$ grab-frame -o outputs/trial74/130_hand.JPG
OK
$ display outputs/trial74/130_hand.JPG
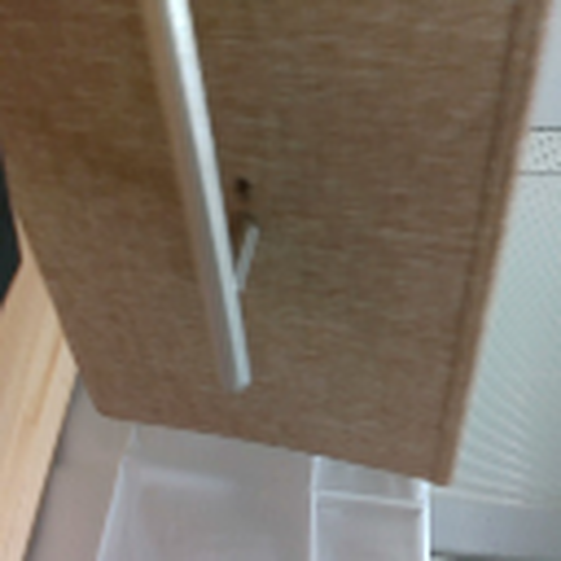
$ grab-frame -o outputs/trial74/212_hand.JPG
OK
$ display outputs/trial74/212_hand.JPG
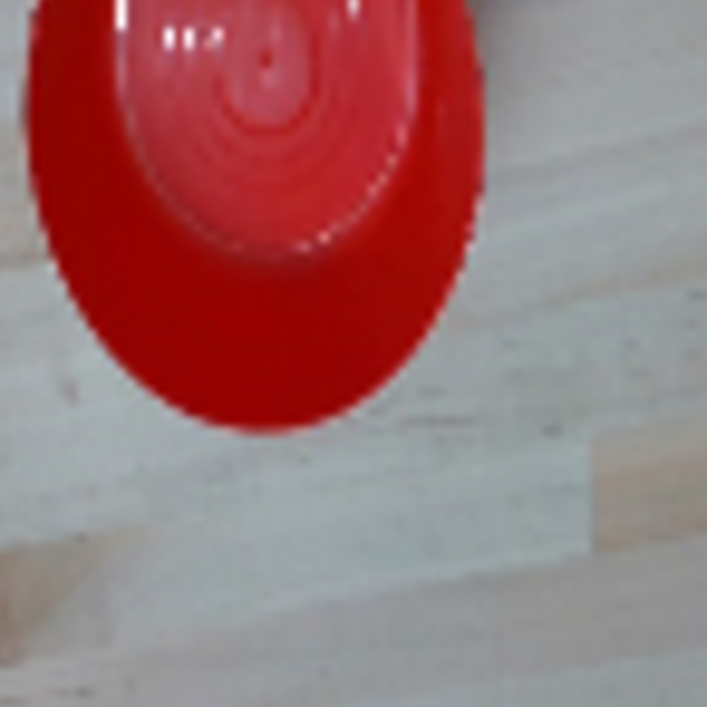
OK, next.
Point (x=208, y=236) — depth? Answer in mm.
357 millimeters
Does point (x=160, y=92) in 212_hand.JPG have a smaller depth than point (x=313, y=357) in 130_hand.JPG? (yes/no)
no
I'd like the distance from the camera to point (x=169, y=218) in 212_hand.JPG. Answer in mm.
353 millimeters
